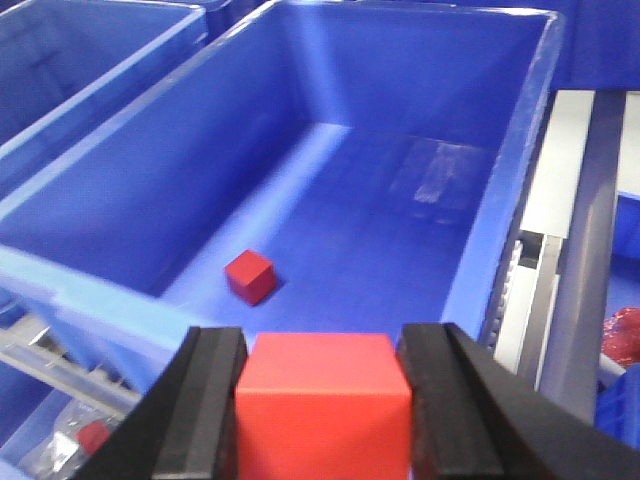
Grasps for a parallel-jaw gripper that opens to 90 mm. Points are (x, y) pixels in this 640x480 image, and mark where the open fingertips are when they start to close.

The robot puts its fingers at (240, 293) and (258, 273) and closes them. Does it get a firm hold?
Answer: No

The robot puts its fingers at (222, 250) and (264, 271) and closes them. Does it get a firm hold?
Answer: No

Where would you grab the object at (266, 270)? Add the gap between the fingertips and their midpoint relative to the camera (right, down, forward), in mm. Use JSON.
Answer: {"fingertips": [[210, 288], [295, 277]], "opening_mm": 87, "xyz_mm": [-67, 60, 504]}

